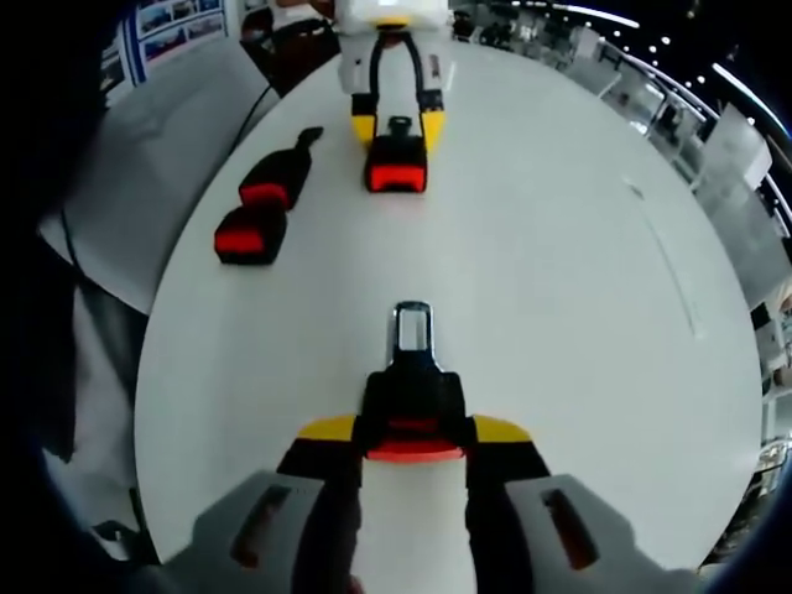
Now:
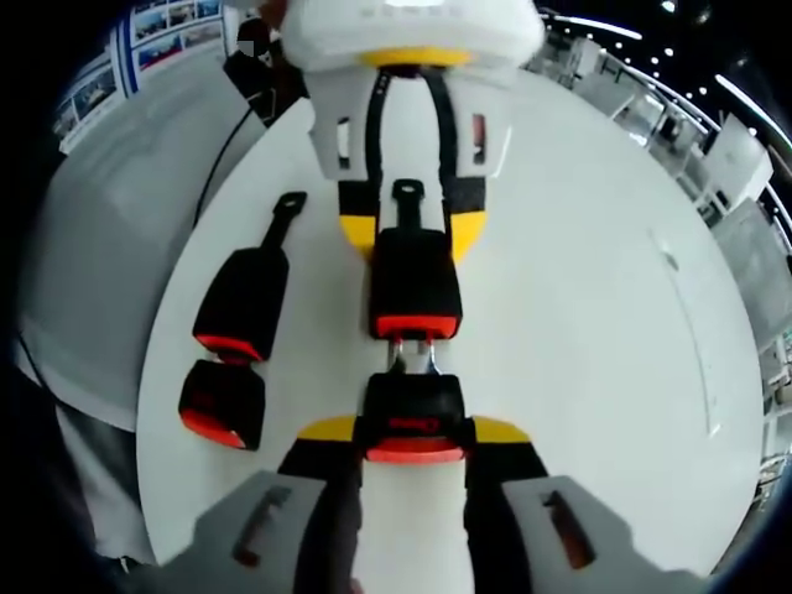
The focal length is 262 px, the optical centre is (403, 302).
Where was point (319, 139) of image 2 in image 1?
[343, 73]
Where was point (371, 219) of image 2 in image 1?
[371, 119]
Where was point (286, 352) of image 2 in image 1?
[306, 206]
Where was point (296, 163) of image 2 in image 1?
[312, 114]
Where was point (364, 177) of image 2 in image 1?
[368, 91]
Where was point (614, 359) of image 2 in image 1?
[573, 231]
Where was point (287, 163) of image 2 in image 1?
[305, 114]
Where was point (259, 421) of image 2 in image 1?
[279, 242]
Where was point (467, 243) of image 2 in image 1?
[434, 133]
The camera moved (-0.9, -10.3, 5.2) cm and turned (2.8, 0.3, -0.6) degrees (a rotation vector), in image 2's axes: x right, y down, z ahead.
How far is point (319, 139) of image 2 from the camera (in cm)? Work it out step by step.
Same point in image 1: (343, 73)
Lens distortion: too large to triangulate
Depth by eye ~ 10.1 cm
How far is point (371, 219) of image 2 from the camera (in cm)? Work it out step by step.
Same point in image 1: (371, 119)
Lens distortion: too large to triangulate
Depth by eye ~ 14.0 cm
